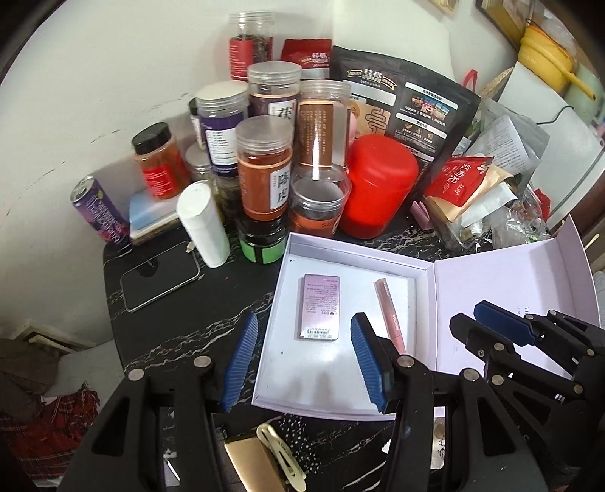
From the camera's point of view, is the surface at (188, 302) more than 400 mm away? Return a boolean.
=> False
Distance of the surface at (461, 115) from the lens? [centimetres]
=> 23.7
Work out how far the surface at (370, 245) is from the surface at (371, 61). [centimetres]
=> 30.2
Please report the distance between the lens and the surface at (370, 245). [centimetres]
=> 38.1
